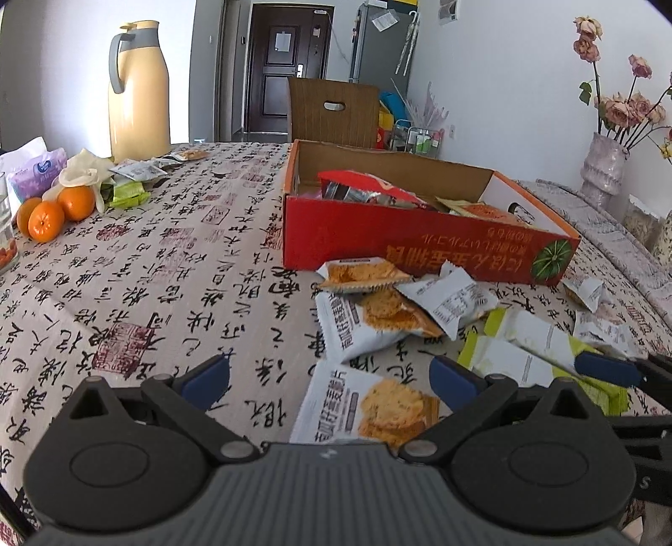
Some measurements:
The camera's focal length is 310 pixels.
Compute the depth of the spot at column 576, row 356 in camera coordinates. (Unit: cm) Roughly 18.2 centimeters.
Compute the depth of the spot at column 219, row 250 in camera coordinates. (Unit: cm) Roughly 28.9 centimeters.
Compute the depth of the spot at column 508, row 88 in camera coordinates. (Unit: cm) Roughly 113.1 centimeters.
Compute the depth of the spot at column 198, row 227 in camera coordinates. (Unit: cm) Roughly 32.1 centimeters.
Compute the depth of the spot at column 115, row 363 in camera coordinates. (Unit: cm) Roughly 16.5 centimeters.
Compute the depth of the spot at column 495, row 111 in camera coordinates. (Unit: cm) Roughly 127.5 centimeters.
Judge whether the spot at column 389, row 166 lies more than 100 centimeters away from the camera. No.
How far is the spot at column 495, row 111 from the spot at column 576, row 356 (cm)? Roughly 157.6 centimeters.
